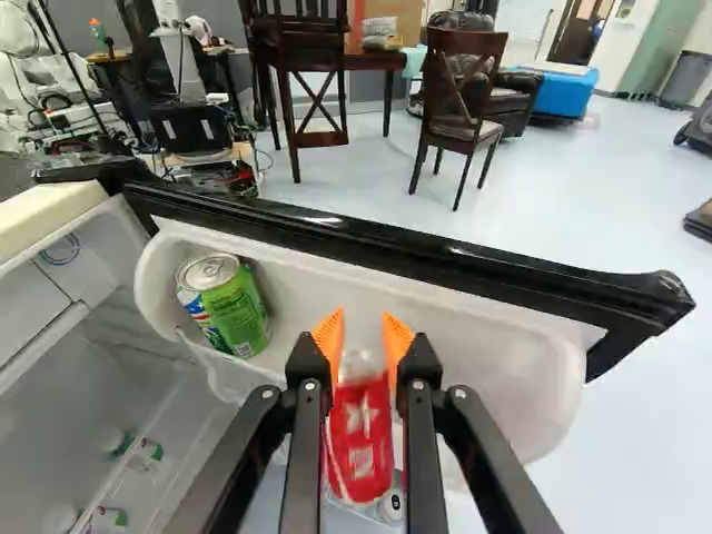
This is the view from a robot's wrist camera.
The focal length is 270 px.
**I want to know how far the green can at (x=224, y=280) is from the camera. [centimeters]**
25.0

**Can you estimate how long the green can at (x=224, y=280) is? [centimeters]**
11.6

